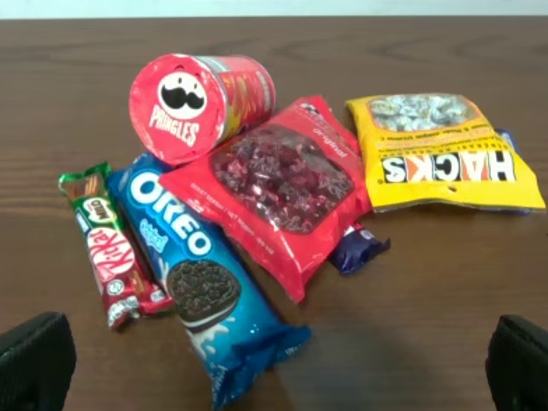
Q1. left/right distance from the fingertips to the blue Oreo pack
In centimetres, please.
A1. left: 4.2

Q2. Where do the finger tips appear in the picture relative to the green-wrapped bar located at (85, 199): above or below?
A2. below

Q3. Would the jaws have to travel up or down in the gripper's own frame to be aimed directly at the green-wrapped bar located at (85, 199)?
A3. down

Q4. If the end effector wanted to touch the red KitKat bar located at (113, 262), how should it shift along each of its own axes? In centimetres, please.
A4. left: 9.4, then down: 8.7, then forward: 14.3

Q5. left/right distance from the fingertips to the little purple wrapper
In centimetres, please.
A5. right: 5.0

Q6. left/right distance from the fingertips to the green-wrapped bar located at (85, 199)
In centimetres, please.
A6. left: 12.5

